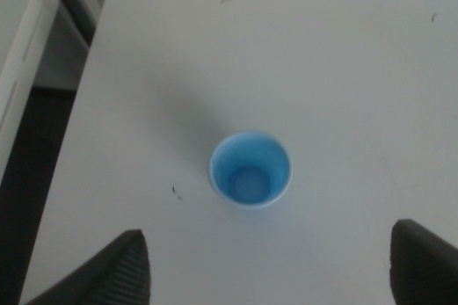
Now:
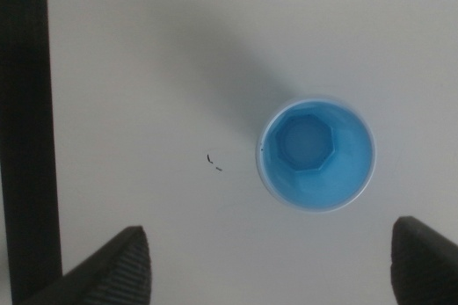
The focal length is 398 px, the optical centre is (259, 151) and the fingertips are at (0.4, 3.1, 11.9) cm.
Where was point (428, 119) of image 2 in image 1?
[342, 179]
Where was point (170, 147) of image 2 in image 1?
[145, 178]
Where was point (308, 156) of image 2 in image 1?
[251, 196]
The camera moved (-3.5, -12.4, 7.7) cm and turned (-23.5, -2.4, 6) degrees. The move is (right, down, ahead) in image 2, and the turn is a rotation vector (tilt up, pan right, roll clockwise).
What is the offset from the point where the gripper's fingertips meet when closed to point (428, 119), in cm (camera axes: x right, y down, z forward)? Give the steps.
Match in image 1: (342, 179)
Lens distortion: small
Corrected for the turn = (342, 179) rotated by (23.5, 2.4, -6) degrees = (359, -1)
Shift in y = -1 - 119 = -120 px
Pixels from centre = -1 - 151 = -152 px
Depth = (focal length * move down - pixels from centre * move ahead) / shift = (398 * (-12.4) - (-152) * 7.7) / (-120) = (-4935.2 - (-1170.4)) / (-120) = -3764.8 / (-120) = 31.4 cm
Right of the camera = (x - centre x) * depth / focal length = (428 - 259) * 31.4 / 398 = 13.3 cm
Down from the camera = (y - centre y) * depth / focal length = (119 - 151) * 31.4 / 398 = -2.5 cm
Offset = (right, down, depth) - fingertips = (13.3, -2.5, 31.4) - (0.4, 3.1, 11.9) = (12.9, -5.6, 19.5) cm
Would the fingertips close on that exact spot? no
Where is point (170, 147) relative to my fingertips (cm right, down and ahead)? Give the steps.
Match in image 1: (145, 178)
Lens distortion: small
Corrected for the turn = (145, 178) rotated by (23.5, 2.4, -6) degrees = (152, 22)
Shift in y = 22 - 147 = -125 px
Pixels from centre = 22 - 151 = -129 px
Depth = (focal length * move down - pixels from centre * move ahead) / shift = (398 * (-12.4) - (-129) * 7.7) / (-125) = (-4935.2 - (-993.3)) / (-125) = -3941.9 / (-125) = 31.5 cm
Right of the camera = (x - centre x) * depth / focal length = (170 - 259) * 31.5 / 398 = -7.0 cm
Down from the camera = (y - centre y) * depth / focal length = (147 - 151) * 31.5 / 398 = -0.3 cm
Offset = (right, down, depth) - fingertips = (-7.0, -0.3, 31.5) - (0.4, 3.1, 11.9) = (-7.4, -3.4, 19.6) cm
Would the fingertips close on that exact spot? no
